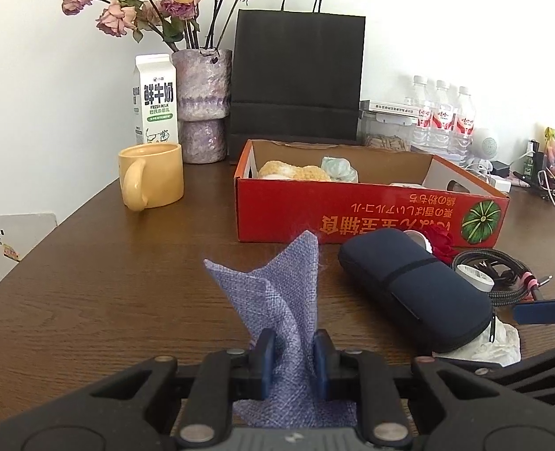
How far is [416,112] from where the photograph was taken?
0.557m

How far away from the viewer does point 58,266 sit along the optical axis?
29.8cm

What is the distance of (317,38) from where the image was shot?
0.573 m

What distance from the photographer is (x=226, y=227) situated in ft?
1.281

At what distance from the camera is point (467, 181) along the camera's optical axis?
0.429m

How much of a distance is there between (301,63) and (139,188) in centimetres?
40.4

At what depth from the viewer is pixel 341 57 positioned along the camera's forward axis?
0.581m

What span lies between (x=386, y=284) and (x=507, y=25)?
0.886 meters

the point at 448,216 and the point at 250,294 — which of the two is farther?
the point at 448,216

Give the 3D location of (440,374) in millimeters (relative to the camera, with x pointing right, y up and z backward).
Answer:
(47, -43, -80)

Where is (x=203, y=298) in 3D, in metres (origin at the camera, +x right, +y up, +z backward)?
(-0.061, -0.059, -0.263)

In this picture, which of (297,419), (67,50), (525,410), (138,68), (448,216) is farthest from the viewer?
(67,50)

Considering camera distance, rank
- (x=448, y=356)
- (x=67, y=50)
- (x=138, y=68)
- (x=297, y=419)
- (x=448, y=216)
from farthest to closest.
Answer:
(x=67, y=50) > (x=138, y=68) > (x=448, y=216) > (x=448, y=356) > (x=297, y=419)

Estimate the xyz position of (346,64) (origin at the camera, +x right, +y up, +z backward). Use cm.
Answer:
(13.0, 31.9, -58.5)

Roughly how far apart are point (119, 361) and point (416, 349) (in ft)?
0.686

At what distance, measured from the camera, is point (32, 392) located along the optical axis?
0.153 m

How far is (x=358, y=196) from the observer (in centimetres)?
32.8

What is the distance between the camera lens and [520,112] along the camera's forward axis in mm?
706

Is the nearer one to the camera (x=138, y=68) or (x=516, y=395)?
(x=516, y=395)

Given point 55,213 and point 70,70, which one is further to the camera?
point 55,213

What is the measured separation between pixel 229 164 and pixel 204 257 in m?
0.378

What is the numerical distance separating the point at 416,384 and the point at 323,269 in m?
0.225

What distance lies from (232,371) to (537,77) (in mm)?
1062
